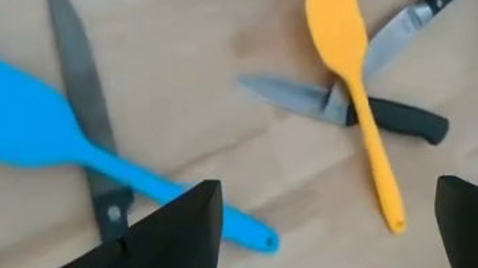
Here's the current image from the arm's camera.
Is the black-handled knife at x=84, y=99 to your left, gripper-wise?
Yes
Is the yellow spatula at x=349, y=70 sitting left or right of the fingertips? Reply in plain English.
Relative to my fingers, the yellow spatula at x=349, y=70 is on my right.
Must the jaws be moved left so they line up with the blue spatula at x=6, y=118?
Yes
